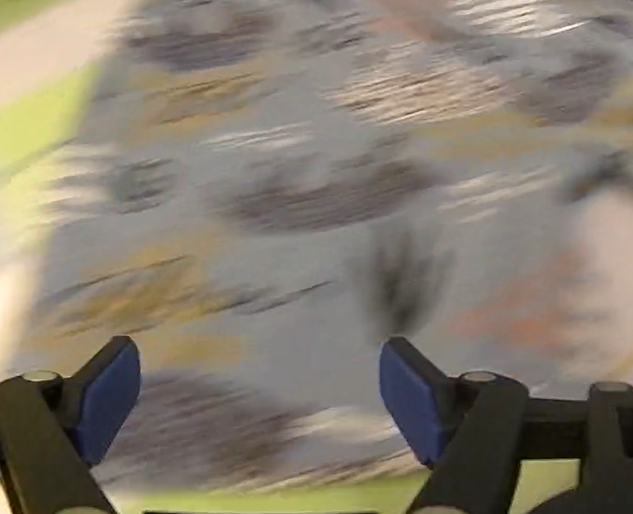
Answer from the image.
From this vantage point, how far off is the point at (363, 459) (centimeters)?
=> 21.0
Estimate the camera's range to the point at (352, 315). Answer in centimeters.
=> 24.4
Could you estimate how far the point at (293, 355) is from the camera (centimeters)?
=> 23.8
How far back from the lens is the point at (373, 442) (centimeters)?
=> 21.4
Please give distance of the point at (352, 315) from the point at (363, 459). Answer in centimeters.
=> 5.9
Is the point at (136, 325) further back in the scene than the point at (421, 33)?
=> no
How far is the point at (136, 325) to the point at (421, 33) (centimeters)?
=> 24.7
